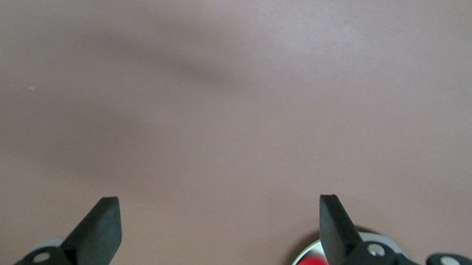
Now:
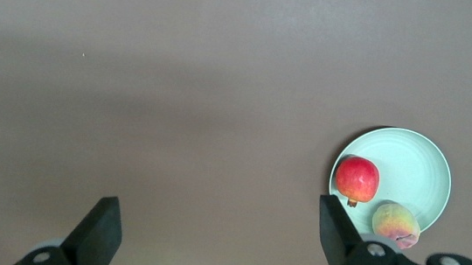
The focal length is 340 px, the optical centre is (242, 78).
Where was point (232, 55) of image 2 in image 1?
[202, 121]
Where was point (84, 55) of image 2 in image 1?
[29, 88]
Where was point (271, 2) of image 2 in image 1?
[258, 71]
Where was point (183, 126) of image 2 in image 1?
[134, 187]
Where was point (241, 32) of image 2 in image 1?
[217, 98]
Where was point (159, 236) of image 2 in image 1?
out of view
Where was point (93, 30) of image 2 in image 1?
[45, 62]
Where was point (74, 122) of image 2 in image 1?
[7, 160]
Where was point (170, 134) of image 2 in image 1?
[116, 192]
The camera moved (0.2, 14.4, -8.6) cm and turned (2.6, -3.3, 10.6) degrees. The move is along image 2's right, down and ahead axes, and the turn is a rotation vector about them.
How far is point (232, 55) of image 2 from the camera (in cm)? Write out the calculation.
In image 1: (202, 121)
Lens distortion: small
Corrected for the turn = (202, 121) rotated by (-2.6, 3.3, -10.6) degrees = (231, 141)
Shift in y = 141 - 55 = 86 px
Pixels from centre = 141 - 78 = 63 px
Depth = (focal length × move down - pixels from centre × move ahead) / shift = (340 × 14.4 - 63 × (-8.6)) / 86 = (4896 - (-541.8)) / 86 = 5437.8 / 86 = 63.2 cm
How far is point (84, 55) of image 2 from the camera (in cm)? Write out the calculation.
In image 1: (29, 88)
Lens distortion: small
Corrected for the turn = (29, 88) rotated by (-2.6, 3.3, -10.6) degrees = (61, 139)
Shift in y = 139 - 55 = 84 px
Pixels from centre = 139 - 78 = 61 px
Depth = (focal length × move down - pixels from centre × move ahead) / shift = (340 × 14.4 - 61 × (-8.6)) / 84 = (4896 - (-524.6)) / 84 = 5420.6 / 84 = 64.5 cm
